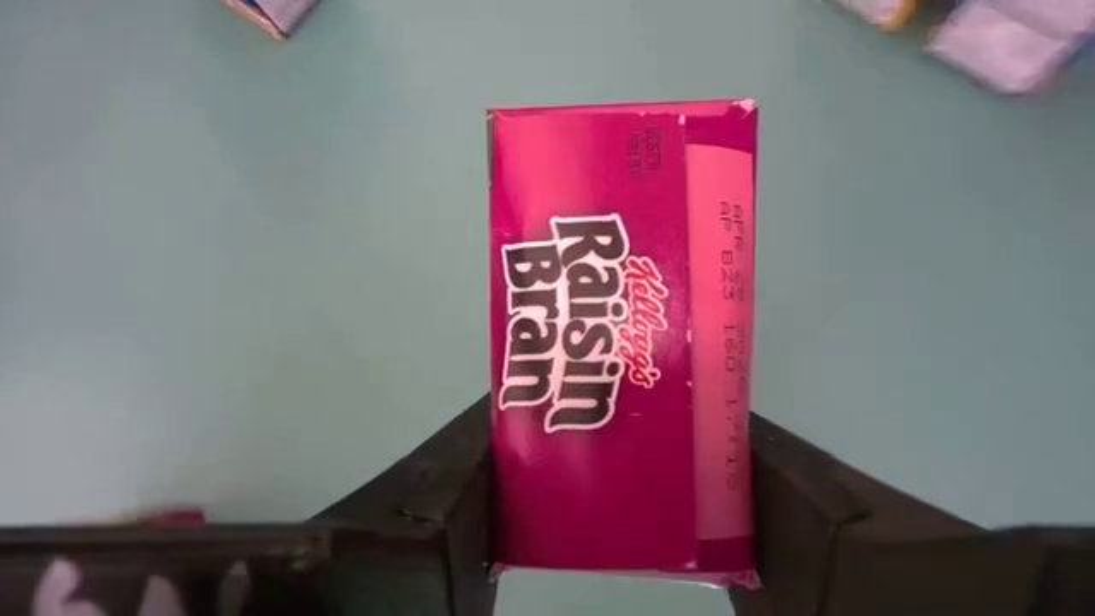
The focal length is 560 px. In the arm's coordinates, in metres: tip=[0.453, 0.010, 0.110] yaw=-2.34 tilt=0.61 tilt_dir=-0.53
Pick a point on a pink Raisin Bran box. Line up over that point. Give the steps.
Pink Raisin Bran box: at (620, 334)
Spot straight below the gripper: (603, 410)
Error right in the picture ≈ 0.006 m
Error up in the picture ≈ 0.008 m
Picture right, in the arm's axes = (cos(yaw), sin(yaw)) = (cos(-2.34), sin(-2.34)) = (-0.696, -0.718)
Picture up, in the arm's axes = (-sin(yaw), cos(yaw)) = (0.718, -0.696)
Move = error right × picture right + error up × picture up = 0.006 × (-0.696, -0.718) + 0.008 × (0.718, -0.696) = (0.002, -0.010) m
Goal = tip + move = (0.453, 0.010) + (0.002, -0.010) = (0.455, 0.000) m
Distance to move = √(0.002² + (-0.010)²) = 0.010 m
Lined up already (within 0.02 m)? 0.010 < 0.02, so yes
